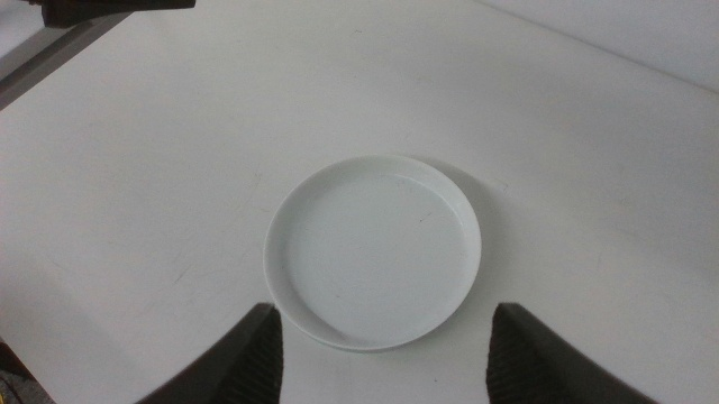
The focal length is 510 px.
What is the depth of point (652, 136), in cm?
47.3
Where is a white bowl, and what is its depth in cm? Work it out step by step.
Pixel: (373, 245)
Opposite edges: (264, 253), (480, 253)
Size in the image = 480 - 264 = 216 px
Actual size ≈ 18.3 cm
Depth = focal length * actual size / size in the image = 510 * 18.3 / 216 = 43.2 cm
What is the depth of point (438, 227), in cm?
44.9
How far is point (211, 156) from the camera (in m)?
0.536
